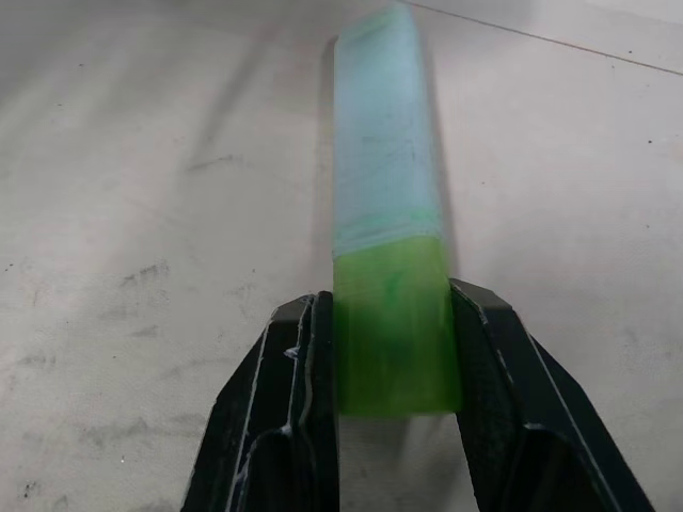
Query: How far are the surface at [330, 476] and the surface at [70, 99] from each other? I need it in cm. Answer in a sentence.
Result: It comes to 15 cm.
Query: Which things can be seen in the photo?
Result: Two black gripper fingers, a long green and pale blue object, and a scuffed whitish surface with a thin dark line across one corner.
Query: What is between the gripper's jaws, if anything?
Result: The green end of a long, flat-sided object
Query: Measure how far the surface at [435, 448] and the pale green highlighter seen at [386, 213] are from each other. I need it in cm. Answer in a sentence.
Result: That's roughly 5 cm.
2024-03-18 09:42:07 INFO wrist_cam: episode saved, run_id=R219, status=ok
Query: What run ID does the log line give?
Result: R219
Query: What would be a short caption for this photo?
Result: Gripper holding a green and pale blue object
